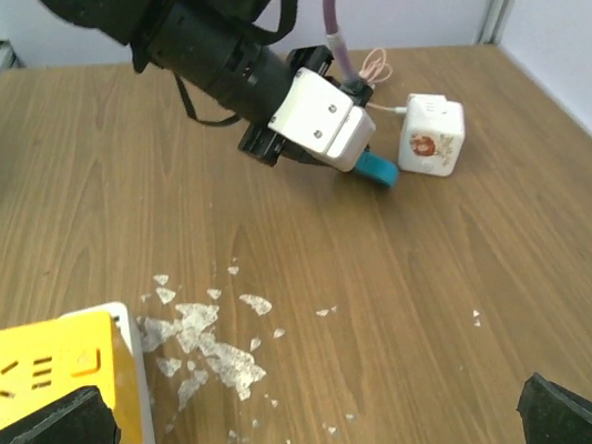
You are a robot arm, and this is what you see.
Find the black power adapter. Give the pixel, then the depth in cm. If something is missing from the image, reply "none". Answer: none
Not the length, the width: how wide is the white cube charger at 432,133, in cm? Round it. If something is missing from the image, reply "none". Answer: 6
